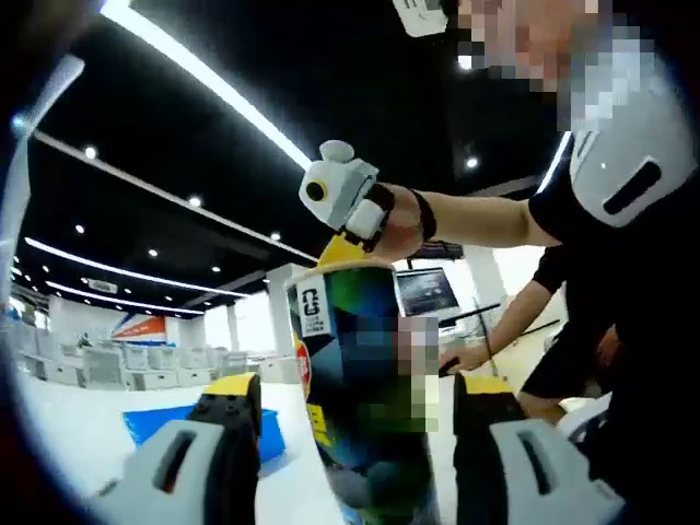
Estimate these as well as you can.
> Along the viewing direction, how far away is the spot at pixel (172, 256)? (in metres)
3.57 metres.
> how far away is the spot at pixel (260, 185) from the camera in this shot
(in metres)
2.79 metres.
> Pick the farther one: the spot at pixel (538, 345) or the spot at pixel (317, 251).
The spot at pixel (317, 251).
